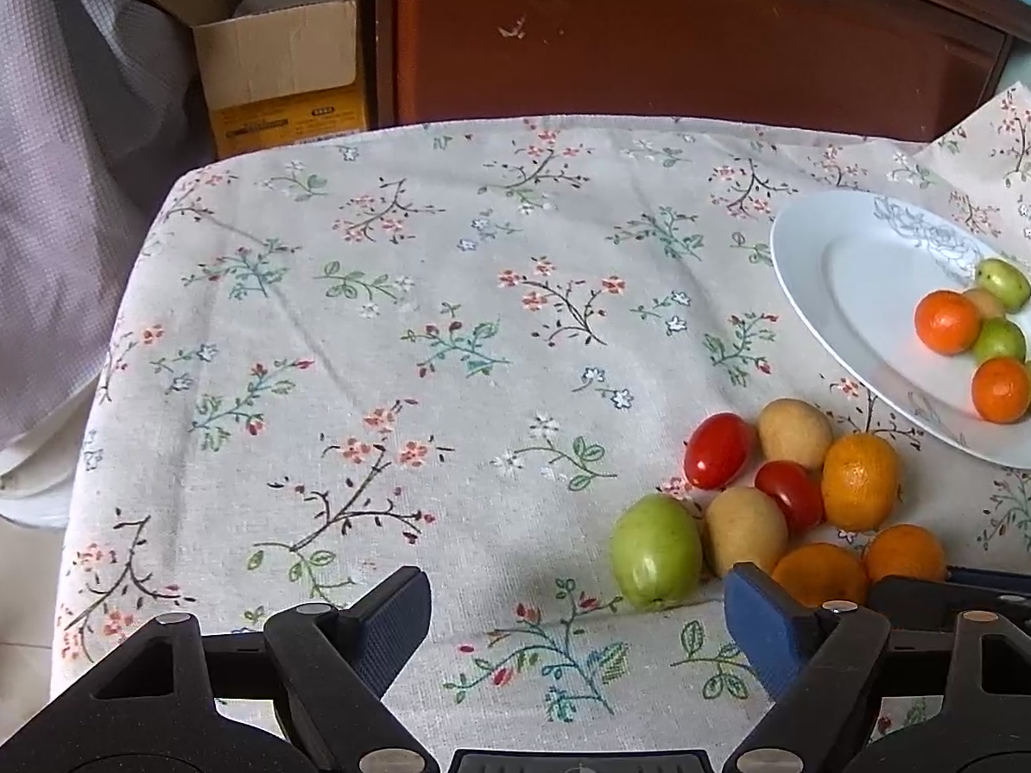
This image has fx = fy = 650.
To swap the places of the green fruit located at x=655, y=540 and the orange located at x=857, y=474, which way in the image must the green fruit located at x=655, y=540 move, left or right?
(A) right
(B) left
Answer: A
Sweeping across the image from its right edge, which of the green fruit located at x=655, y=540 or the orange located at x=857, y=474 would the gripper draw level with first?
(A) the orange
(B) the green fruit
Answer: A
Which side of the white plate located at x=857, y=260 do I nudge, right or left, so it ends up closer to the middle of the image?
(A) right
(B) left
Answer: A
